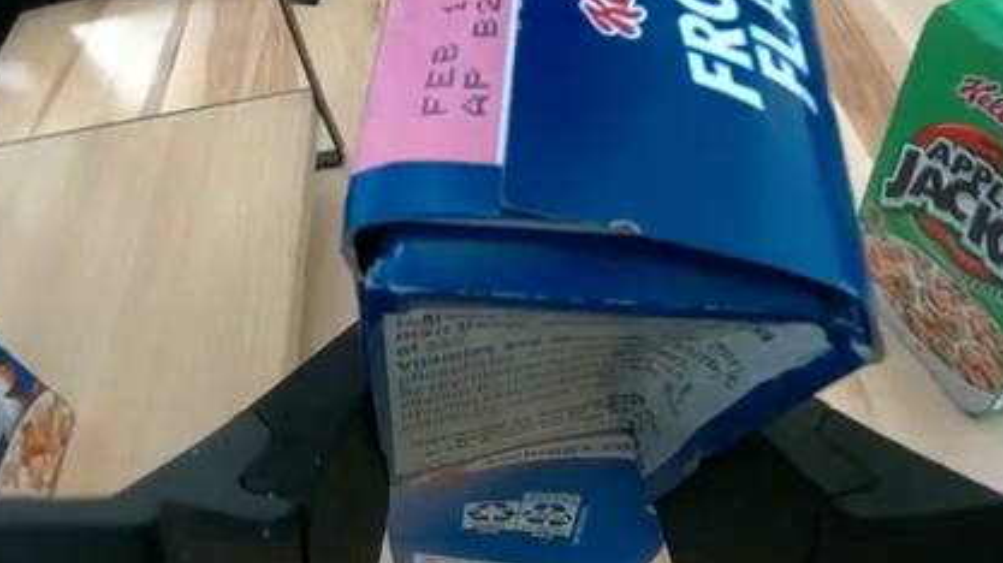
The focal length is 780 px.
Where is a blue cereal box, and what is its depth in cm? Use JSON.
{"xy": [604, 253], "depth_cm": 5.7}
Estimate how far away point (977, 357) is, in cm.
24.5
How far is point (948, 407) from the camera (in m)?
0.264
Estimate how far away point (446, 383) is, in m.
0.068
